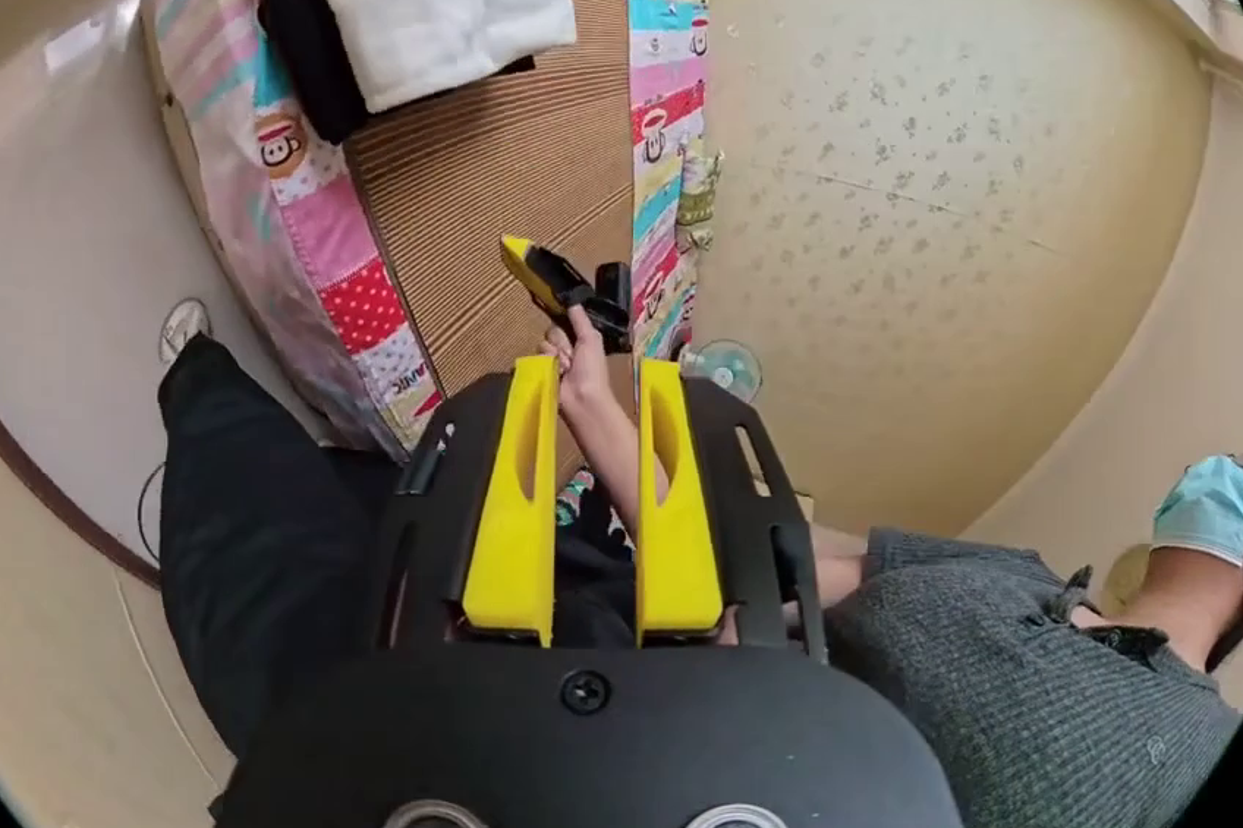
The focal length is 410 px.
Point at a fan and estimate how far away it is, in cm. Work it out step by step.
Position in the image: (732, 368)
Endpoints: (699, 349), (761, 382)
Size in pixels = sqrt((761 - 699)^2 + (382 - 349)^2) = 70 px
Real size ≈ 40.1 cm
Distance from the camera = focal length * real size / size in pixels = 410 * 40.1 / 70 = 234.9 cm
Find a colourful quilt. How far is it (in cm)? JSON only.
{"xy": [288, 217], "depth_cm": 43.4}
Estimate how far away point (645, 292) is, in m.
1.746
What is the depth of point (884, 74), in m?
1.220
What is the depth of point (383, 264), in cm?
60.3
